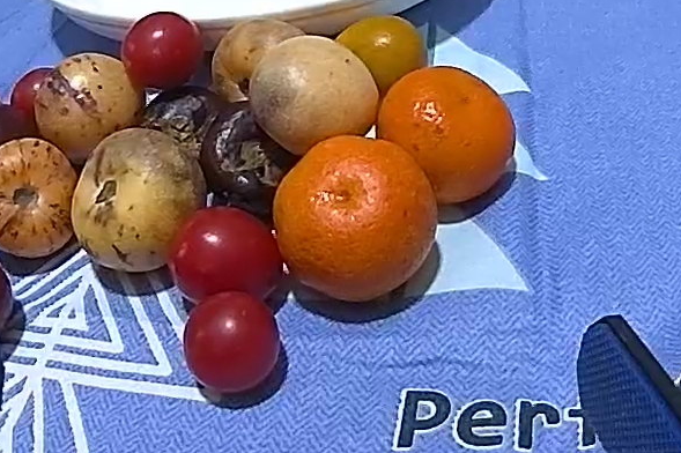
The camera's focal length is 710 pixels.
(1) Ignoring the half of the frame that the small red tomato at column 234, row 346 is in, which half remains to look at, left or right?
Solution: right
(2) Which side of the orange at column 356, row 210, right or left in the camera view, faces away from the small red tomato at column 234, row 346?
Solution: right
